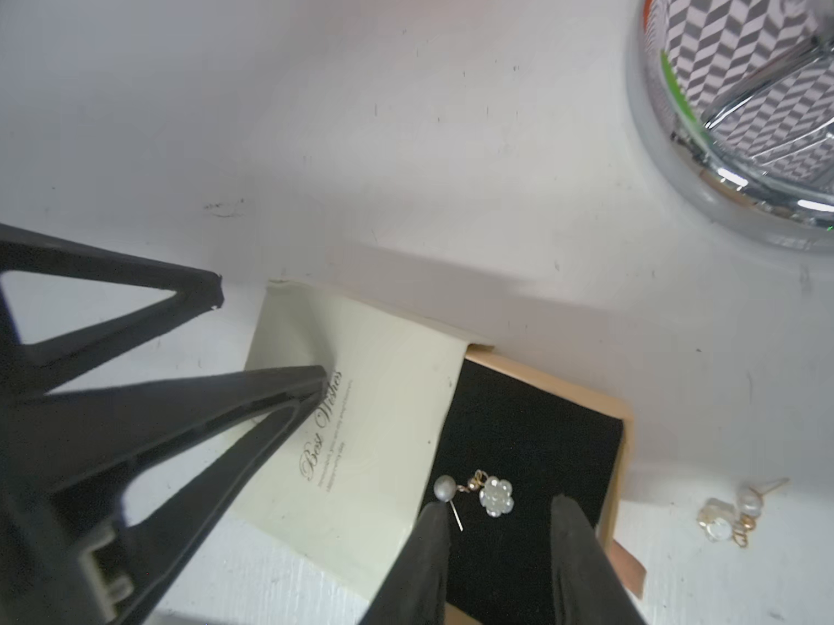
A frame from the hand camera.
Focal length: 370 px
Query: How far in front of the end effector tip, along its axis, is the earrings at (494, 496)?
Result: Roughly 0.8 inches.
